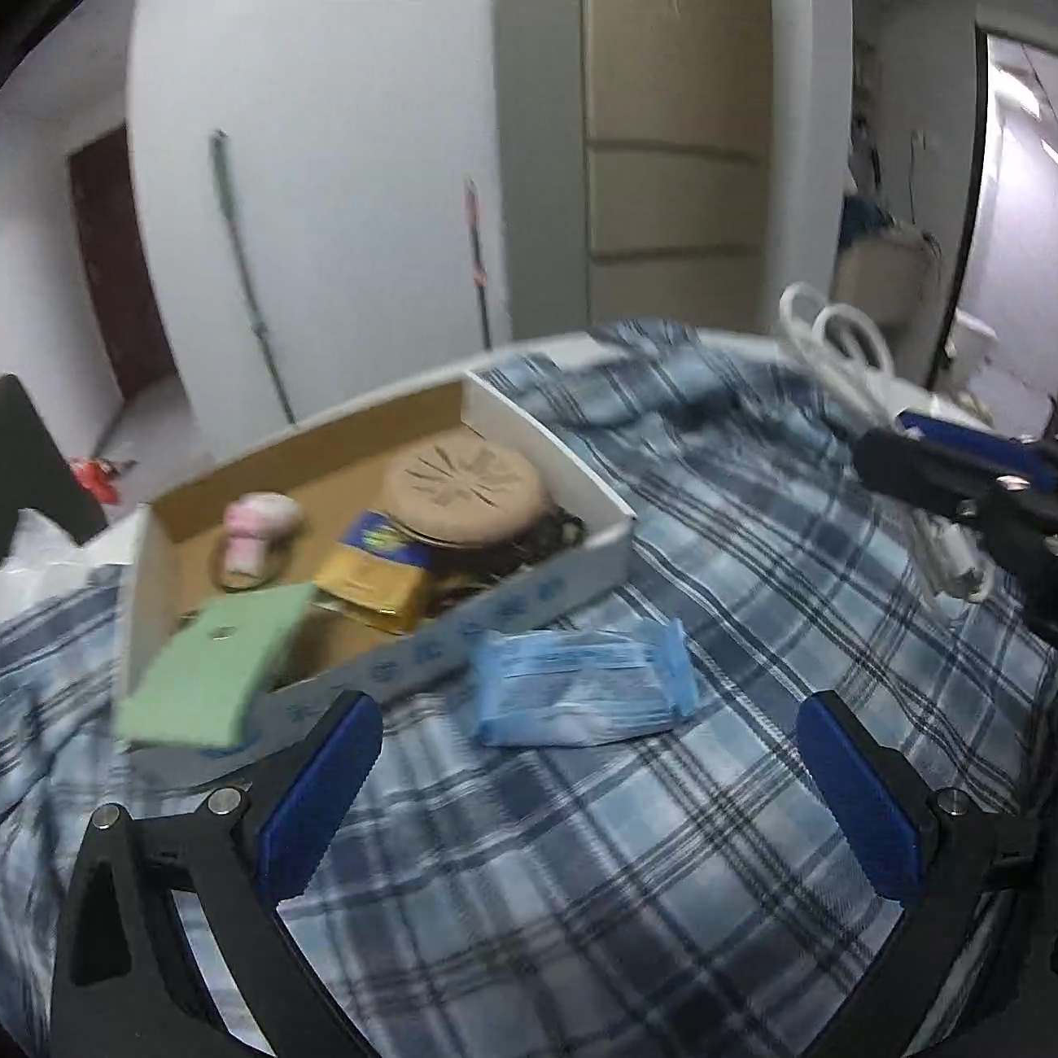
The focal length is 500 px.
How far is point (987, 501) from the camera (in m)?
0.091
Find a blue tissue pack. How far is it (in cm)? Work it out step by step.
Position in the image: (548, 688)
Edge pixels: (477, 695), (693, 676)
Size in pixels = √((693 - 477)² + (695 - 676)²) = 217 px
True size ≈ 7.9 cm
Depth = focal length × true size / size in pixels = 500 × 7.9 / 217 = 18.2 cm
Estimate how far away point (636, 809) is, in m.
0.160
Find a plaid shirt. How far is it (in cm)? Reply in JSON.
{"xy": [665, 894], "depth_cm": 13.6}
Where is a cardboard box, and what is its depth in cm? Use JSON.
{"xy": [330, 465], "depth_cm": 29.3}
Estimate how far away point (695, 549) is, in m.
0.255
